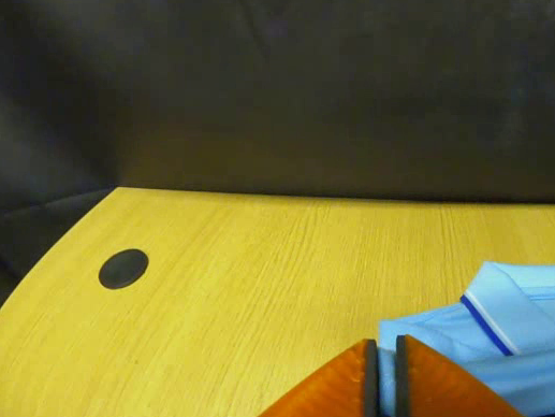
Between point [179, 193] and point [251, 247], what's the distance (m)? Looks like 0.140m.
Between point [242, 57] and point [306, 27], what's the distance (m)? Looks like 0.057m.
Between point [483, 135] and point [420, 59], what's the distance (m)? Looks like 0.084m.
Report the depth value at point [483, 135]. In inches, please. Depth: 8.6in.
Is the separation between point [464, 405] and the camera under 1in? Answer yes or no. no
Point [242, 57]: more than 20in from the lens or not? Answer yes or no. no
